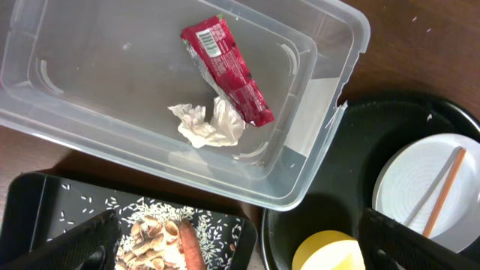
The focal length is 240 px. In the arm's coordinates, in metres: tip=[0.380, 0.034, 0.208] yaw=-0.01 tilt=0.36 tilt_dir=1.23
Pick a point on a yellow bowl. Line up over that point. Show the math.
Yellow bowl: at (328, 251)
Where the gripper would land: (220, 146)
Error right in the picture ≈ 0.136 m
Error up in the picture ≈ -0.134 m
Picture right, in the arm's axes = (cos(yaw), sin(yaw)) = (cos(-0.01), sin(-0.01)) = (1.000, -0.010)
Picture up, in the arm's axes = (-sin(yaw), cos(yaw)) = (0.010, 1.000)
Move = error right × picture right + error up × picture up = 0.136 × (1.000, -0.010) + (-0.134) × (0.010, 1.000) = (0.135, -0.135) m
New position = tip + move = (0.380, 0.034) + (0.135, -0.135) = (0.515, -0.101) m
Distance to move = √(0.135² + (-0.135)²) = 0.191 m
Lined up before the move (within 0.02 m)? 0.191 ≥ 0.02, so no
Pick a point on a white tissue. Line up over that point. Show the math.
White tissue: at (217, 134)
Where the gripper would land: (220, 146)
Error right in the picture ≈ -0.003 m
Error up in the picture ≈ 0.014 m
Picture right, in the arm's axes = (cos(yaw), sin(yaw)) = (cos(-0.01), sin(-0.01)) = (1.000, -0.010)
Picture up, in the arm's axes = (-sin(yaw), cos(yaw)) = (0.010, 1.000)
Move = error right × picture right + error up × picture up = -0.003 × (1.000, -0.010) + 0.014 × (0.010, 1.000) = (-0.003, 0.014) m
New position = tip + move = (0.380, 0.034) + (-0.003, 0.014) = (0.377, 0.048) m
Distance to move = √((-0.003)² + 0.014²) = 0.014 m
Lined up before the move (within 0.02 m)? 0.014 < 0.02, so yes
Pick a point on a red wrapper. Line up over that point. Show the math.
Red wrapper: at (207, 37)
Where the gripper would land: (220, 146)
Error right in the picture ≈ -0.015 m
Error up in the picture ≈ 0.122 m
Picture right, in the arm's axes = (cos(yaw), sin(yaw)) = (cos(-0.01), sin(-0.01)) = (1.000, -0.010)
Picture up, in the arm's axes = (-sin(yaw), cos(yaw)) = (0.010, 1.000)
Move = error right × picture right + error up × picture up = -0.015 × (1.000, -0.010) + 0.122 × (0.010, 1.000) = (-0.014, 0.122) m
New position = tip + move = (0.380, 0.034) + (-0.014, 0.122) = (0.366, 0.156) m
Distance to move = √((-0.014)² + 0.122²) = 0.123 m
Lined up before the move (within 0.02 m)? 0.123 ≥ 0.02, so no
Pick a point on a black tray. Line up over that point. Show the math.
Black tray: at (385, 121)
Where the gripper would land: (220, 146)
Error right in the picture ≈ 0.229 m
Error up in the picture ≈ 0.028 m
Picture right, in the arm's axes = (cos(yaw), sin(yaw)) = (cos(-0.01), sin(-0.01)) = (1.000, -0.010)
Picture up, in the arm's axes = (-sin(yaw), cos(yaw)) = (0.010, 1.000)
Move = error right × picture right + error up × picture up = 0.229 × (1.000, -0.010) + 0.028 × (0.010, 1.000) = (0.229, 0.026) m
New position = tip + move = (0.380, 0.034) + (0.229, 0.026) = (0.609, 0.060) m
Distance to move = √(0.229² + 0.026²) = 0.230 m
Lined up before the move (within 0.02 m)? 0.230 ≥ 0.02, so no
